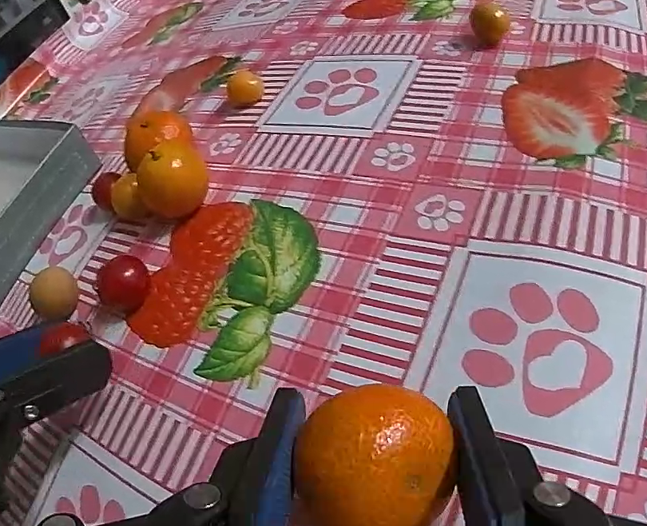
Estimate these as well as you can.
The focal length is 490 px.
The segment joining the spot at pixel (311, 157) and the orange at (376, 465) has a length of 7 in.
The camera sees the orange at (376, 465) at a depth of 4 in.
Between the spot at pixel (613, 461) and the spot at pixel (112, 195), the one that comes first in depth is the spot at pixel (613, 461).
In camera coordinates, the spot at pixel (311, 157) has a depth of 9 in.
